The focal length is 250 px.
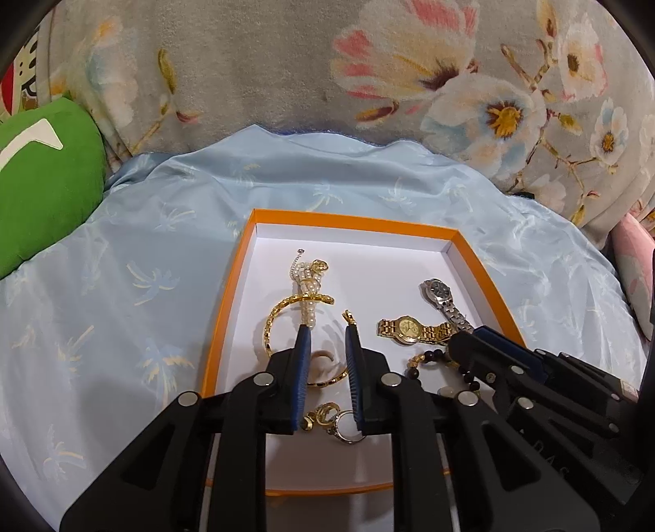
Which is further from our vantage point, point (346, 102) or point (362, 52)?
point (346, 102)

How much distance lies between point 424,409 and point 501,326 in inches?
6.03

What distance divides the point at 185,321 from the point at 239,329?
0.041 meters

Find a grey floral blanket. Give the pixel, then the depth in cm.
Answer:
(368, 74), 24.1 cm

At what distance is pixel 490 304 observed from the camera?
0.594 feet

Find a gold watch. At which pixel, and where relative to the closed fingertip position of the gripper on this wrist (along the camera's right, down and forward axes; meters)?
(405, 327), offset (0.056, 0.010, 0.040)

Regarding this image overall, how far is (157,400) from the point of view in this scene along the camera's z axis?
10.8 cm

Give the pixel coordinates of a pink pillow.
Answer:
(634, 254)

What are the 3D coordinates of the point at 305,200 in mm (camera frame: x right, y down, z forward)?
(-24, -70, 266)

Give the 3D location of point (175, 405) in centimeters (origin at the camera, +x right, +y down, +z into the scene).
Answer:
(-4.9, 4.5, 6.1)

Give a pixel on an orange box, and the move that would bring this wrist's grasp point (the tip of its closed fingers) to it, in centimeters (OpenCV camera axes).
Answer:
[229, 287], offset (-6.1, -2.1, 1.8)

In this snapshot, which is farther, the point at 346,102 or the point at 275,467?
the point at 346,102

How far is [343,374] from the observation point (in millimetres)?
144

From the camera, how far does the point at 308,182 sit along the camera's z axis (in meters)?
0.280

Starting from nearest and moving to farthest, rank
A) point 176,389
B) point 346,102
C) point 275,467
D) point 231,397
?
point 231,397 → point 275,467 → point 176,389 → point 346,102

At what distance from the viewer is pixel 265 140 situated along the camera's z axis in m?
0.274

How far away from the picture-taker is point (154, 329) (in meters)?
0.141

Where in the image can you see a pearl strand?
(306, 291)

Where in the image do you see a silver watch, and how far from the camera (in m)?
(440, 293), 0.200 m

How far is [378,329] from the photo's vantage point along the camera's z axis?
6.85 inches

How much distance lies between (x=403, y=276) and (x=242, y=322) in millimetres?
141

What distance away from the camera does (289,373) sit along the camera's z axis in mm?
83

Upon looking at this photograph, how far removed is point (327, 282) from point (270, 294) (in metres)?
0.047
